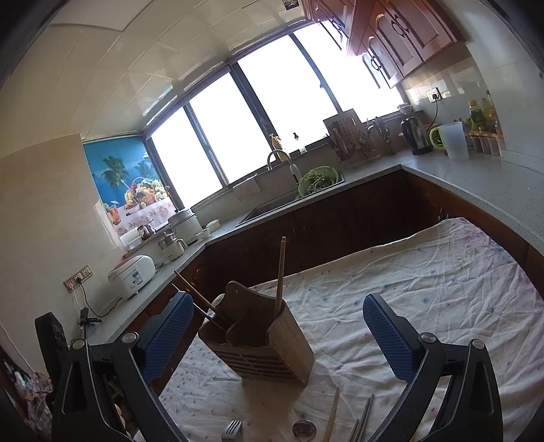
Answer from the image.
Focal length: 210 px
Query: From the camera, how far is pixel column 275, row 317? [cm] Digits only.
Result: 27.0
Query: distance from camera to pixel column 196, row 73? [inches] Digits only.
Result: 60.6
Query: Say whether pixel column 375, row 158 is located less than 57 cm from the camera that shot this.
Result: no
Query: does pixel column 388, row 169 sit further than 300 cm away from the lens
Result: no
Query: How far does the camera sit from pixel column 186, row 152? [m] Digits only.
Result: 2.058
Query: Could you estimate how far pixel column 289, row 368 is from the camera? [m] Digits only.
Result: 0.252
